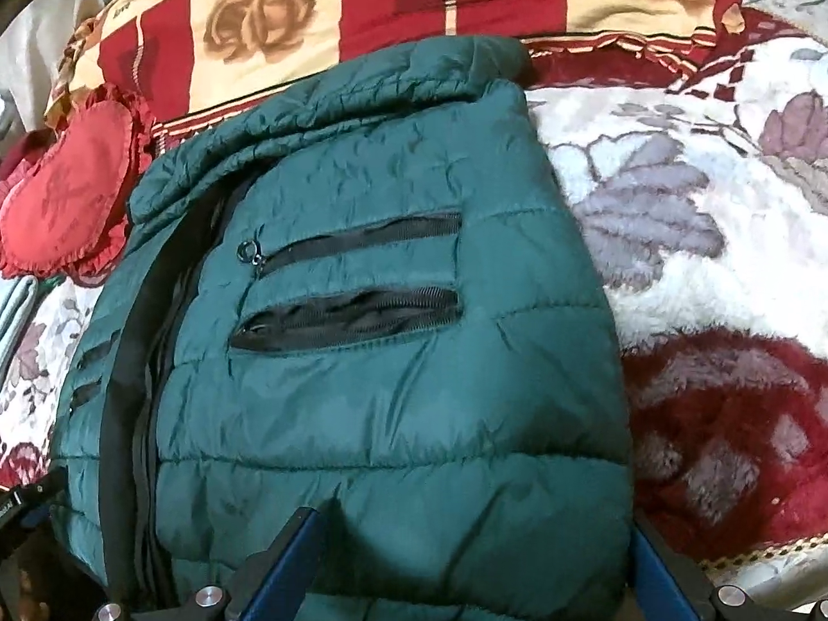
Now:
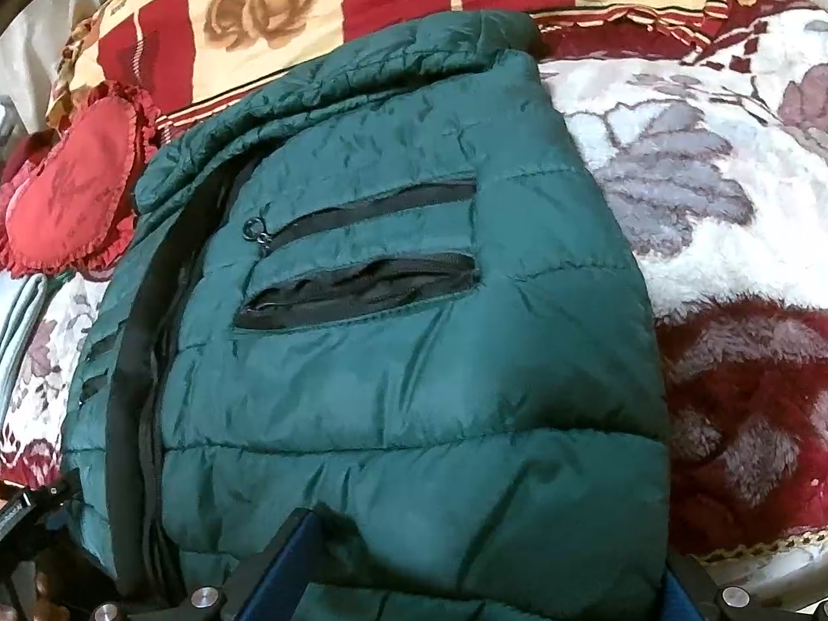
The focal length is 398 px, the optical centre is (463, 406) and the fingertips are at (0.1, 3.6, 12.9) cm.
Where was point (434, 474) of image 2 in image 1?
[419, 491]
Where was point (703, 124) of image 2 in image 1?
[682, 157]
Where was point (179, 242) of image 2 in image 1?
[174, 257]
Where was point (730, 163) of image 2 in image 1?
[705, 197]
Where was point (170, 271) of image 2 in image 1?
[165, 286]
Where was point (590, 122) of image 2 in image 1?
[573, 155]
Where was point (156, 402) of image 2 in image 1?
[152, 415]
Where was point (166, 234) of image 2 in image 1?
[161, 248]
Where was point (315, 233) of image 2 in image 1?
[308, 259]
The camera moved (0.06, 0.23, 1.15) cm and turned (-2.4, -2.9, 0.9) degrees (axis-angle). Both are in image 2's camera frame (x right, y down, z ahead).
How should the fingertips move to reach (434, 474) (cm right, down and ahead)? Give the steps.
Match in image 1: (419, 491)
Lens distortion: small
Without the rotation = (419, 491) rotated by (2.4, 2.9, -0.9) degrees = (441, 474)
Parallax in x = 441 − 434 = 7 px, too small to triangulate
Estimated depth ≈ 9.8 cm
Right of the camera = (x − centre x) × depth / focal length = (434 − 463) × 9.8 / 398 = -0.7 cm
Down from the camera = (y − centre y) × depth / focal length = (474 − 406) × 9.8 / 398 = 1.7 cm
Offset = (right, down, depth) − fingertips = (-0.7, 1.7, 9.8) − (0.1, 3.6, 12.9) = (-0.8, -1.9, -3.1) cm
Would closing now pinch that exact spot? no
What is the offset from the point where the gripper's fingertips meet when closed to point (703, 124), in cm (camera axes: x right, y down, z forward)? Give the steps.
Match in image 1: (682, 157)
Lens distortion: too large to triangulate
Estimated depth ≈ 15.1 cm
Right of the camera ≈ 13.6 cm
Down from the camera ≈ -16.0 cm
Offset = (right, down, depth) − fingertips = (13.6, -16.0, 15.1) − (0.1, 3.6, 12.9) = (13.5, -19.6, 2.2) cm
Would closing now pinch that exact spot? no
